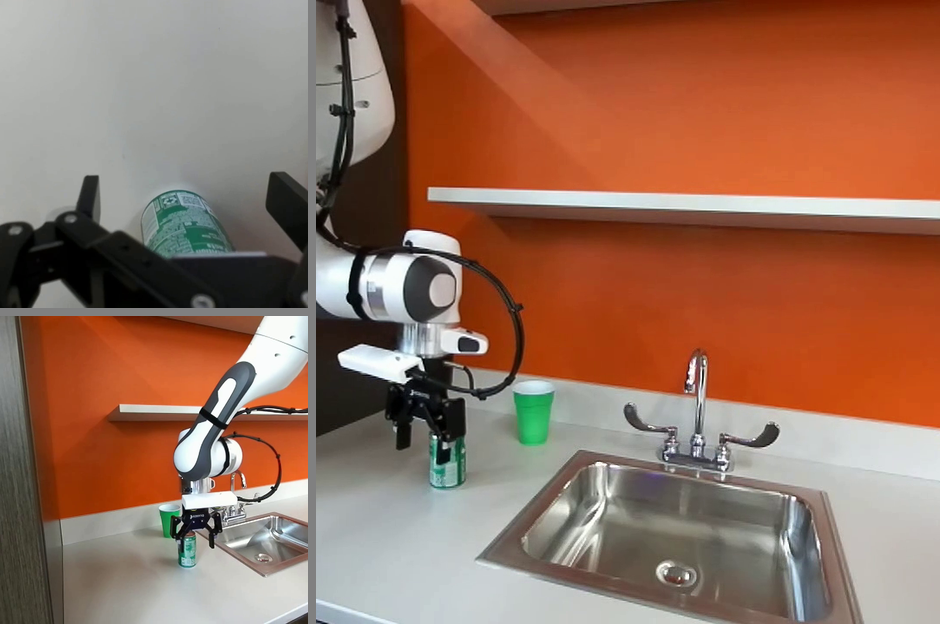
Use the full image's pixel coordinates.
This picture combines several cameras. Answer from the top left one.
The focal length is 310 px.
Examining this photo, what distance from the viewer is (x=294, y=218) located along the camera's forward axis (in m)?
0.142

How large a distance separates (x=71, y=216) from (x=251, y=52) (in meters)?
0.173

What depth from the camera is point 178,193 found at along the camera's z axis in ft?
0.786

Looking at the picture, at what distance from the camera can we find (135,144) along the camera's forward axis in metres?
0.231

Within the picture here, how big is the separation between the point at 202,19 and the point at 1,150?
6.69 inches

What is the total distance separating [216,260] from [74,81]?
16.3cm

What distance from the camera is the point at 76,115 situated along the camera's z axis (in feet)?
0.724

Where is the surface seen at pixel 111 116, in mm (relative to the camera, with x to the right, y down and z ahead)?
(-31, -27, 223)

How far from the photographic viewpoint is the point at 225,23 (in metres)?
0.214

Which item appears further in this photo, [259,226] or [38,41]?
[259,226]

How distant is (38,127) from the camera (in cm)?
22.0

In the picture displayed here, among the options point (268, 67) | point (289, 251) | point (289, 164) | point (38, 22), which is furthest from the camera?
point (289, 251)

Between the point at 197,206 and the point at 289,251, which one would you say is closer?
the point at 197,206

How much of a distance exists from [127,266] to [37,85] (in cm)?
16.9

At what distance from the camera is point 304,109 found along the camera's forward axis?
0.779ft

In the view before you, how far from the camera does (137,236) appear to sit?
253 millimetres

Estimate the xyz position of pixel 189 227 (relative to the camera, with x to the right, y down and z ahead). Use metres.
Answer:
(0.021, 0.044, 0.191)

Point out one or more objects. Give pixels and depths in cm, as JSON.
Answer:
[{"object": "green drink can", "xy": [181, 224], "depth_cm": 19.5}]
